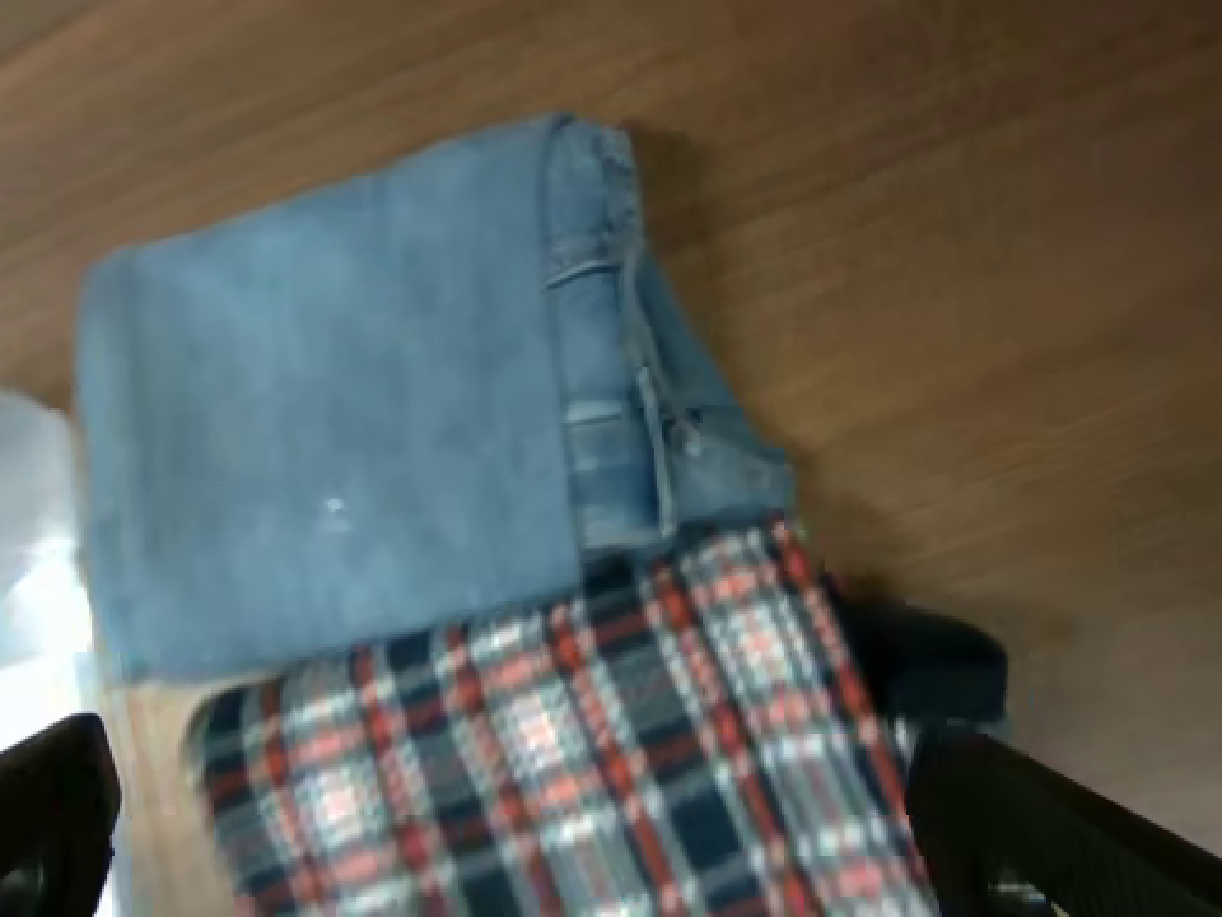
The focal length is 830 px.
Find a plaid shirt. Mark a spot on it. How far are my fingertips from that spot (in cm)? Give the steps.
Where the fingertips would meet: at (530, 759), depth ≈ 9.5 cm
Plaid shirt: at (566, 762), depth ≈ 25.3 cm
Ahead = object depth − fingertip depth = 25.3 − 9.5 = 15.8 cm
Right of the fingertips ≈ 1.1 cm
Down from the fingertips ≈ 6.0 cm
Distance = √(ahead² + right² + down²) = √(15.8² + 1.1² + 6.0²) = 16.9 cm
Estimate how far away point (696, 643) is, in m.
0.25
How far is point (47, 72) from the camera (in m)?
0.40
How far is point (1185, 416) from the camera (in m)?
0.26
